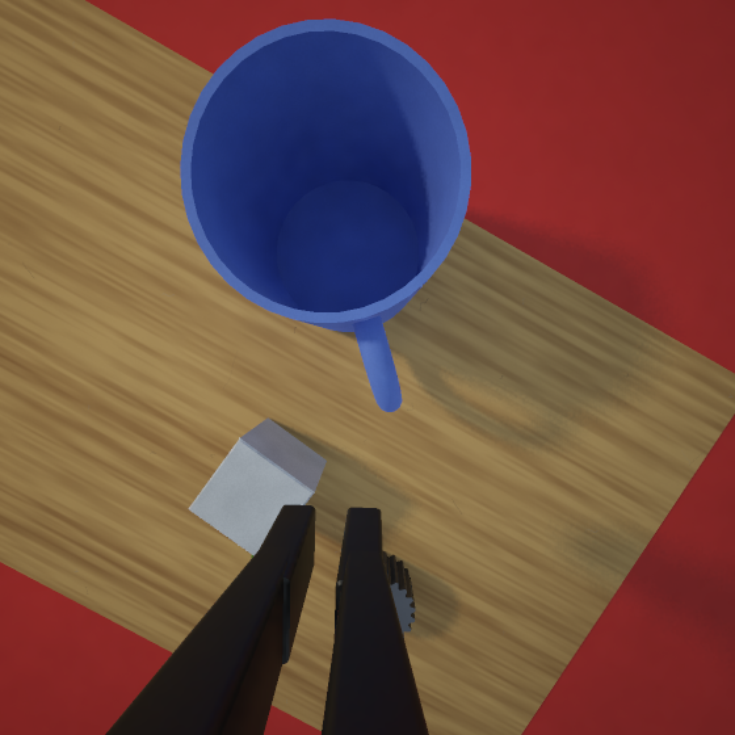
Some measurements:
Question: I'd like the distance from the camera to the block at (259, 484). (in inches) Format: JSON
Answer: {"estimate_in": 5.9}

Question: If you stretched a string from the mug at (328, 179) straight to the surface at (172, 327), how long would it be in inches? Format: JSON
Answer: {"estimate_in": 4.6}

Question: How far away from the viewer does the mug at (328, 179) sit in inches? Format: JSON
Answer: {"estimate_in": 6.7}

